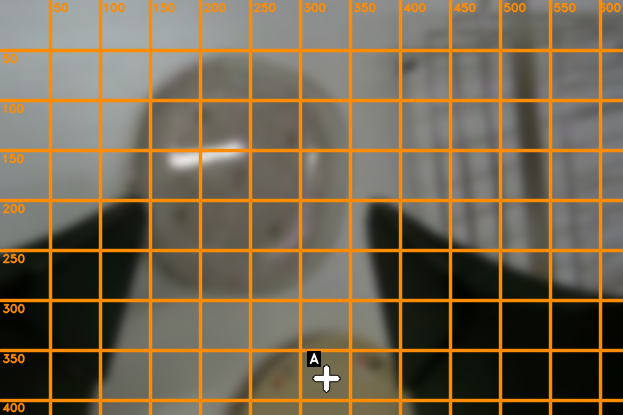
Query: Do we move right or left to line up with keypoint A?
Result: right
